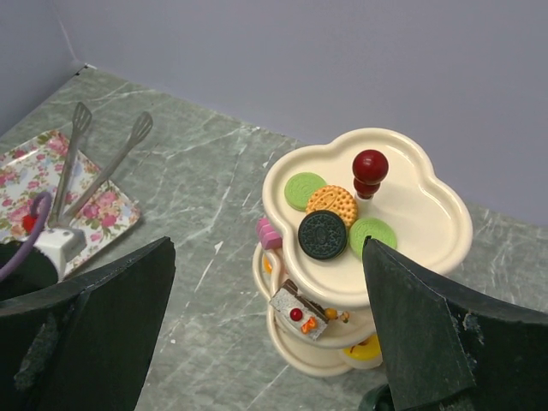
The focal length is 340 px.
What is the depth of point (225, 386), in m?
0.464
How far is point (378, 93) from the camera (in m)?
0.569
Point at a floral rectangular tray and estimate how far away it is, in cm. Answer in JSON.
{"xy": [31, 167], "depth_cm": 63.0}
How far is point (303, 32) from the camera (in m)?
0.537
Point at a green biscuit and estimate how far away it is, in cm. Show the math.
Position in the image: (301, 186)
Endpoints: (288, 204), (315, 173)
Size in the image = √((315 − 288)² + (204 − 173)²) = 41 px
Real size ≈ 4.5 cm
Distance = focal length × real size / size in the image = 340 × 4.5 / 41 = 37.3 cm
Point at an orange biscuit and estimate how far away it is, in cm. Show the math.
Position in the image: (334, 199)
Endpoints: (312, 196), (357, 212)
Size in the image = √((357 − 312)² + (212 − 196)²) = 48 px
Real size ≈ 4.5 cm
Distance = focal length × real size / size in the image = 340 × 4.5 / 48 = 31.9 cm
